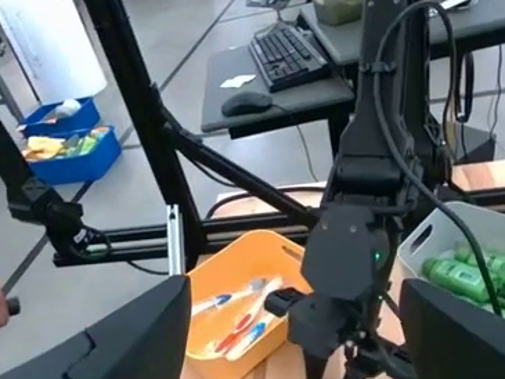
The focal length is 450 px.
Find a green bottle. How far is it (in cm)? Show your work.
Pixel: (448, 273)
Edge pixels: (424, 265), (486, 288)
Apparent size = sqrt((486 - 424)**2 + (288 - 265)**2) = 66 px
Actual size ~ 8.5 cm
Distance = focal length * actual size / apparent size = 450 * 8.5 / 66 = 58.0 cm
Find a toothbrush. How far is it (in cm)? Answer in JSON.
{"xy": [217, 300], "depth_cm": 62.0}
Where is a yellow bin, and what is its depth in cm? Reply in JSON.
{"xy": [260, 256], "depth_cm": 65.6}
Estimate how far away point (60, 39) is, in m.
4.110
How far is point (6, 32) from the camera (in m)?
3.905
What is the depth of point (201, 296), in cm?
61.6
